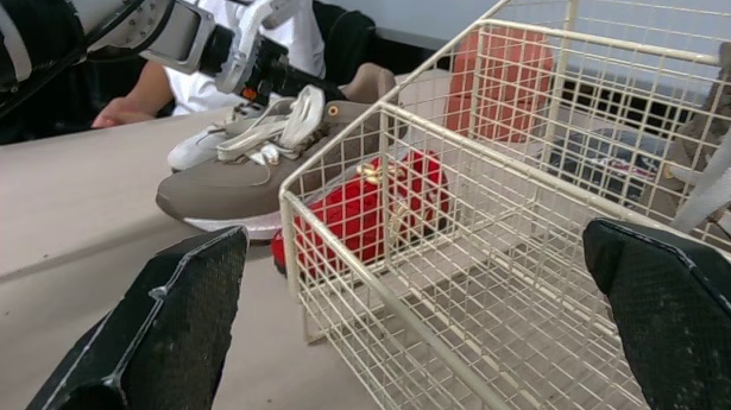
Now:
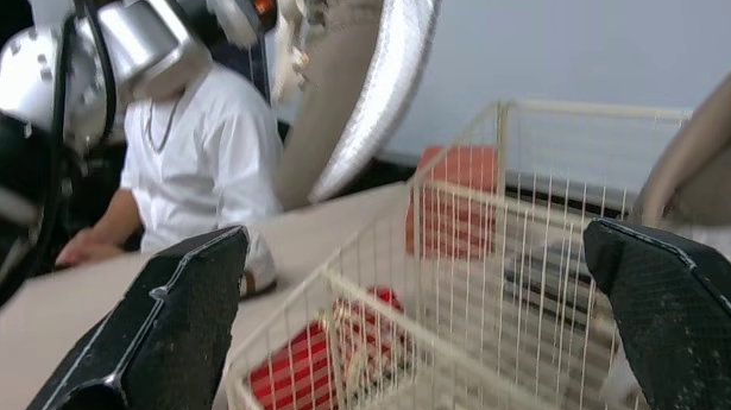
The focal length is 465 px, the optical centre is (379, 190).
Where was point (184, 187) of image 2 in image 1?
hidden
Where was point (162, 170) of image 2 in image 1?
hidden
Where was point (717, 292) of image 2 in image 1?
on the gripper
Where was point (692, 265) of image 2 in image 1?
on the gripper
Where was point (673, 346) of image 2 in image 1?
on the gripper
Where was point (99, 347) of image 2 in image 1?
on the gripper
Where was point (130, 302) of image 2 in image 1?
on the gripper
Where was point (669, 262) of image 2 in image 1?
on the gripper
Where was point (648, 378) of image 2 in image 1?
on the gripper
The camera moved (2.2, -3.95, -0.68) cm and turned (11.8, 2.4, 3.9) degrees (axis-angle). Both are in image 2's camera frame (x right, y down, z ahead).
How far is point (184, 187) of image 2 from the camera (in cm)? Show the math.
Same point in image 1: hidden, so can't triangulate
Estimated depth: about 92.9 cm
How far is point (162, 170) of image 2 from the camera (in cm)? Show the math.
Same point in image 1: hidden, so can't triangulate
Estimated depth: about 92.5 cm
